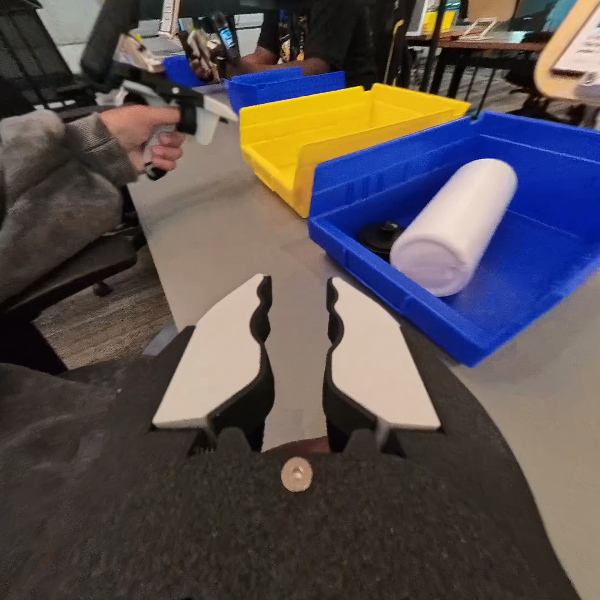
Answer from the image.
Q: Identify whichever of the surface at (99, 448) and the surface at (45, 79) lies farther from the camera.
A: The surface at (45, 79).
Q: please estimate depth for the surface at (40, 398)
A: Around 20.4cm.
Q: Order the surface at (595, 373) and the surface at (240, 415) by distance to the camera: which is closest?
A: The surface at (240, 415).
Q: From the camera's point of view, which is nearer: the surface at (167, 425) or the surface at (130, 52)?
A: The surface at (167, 425).
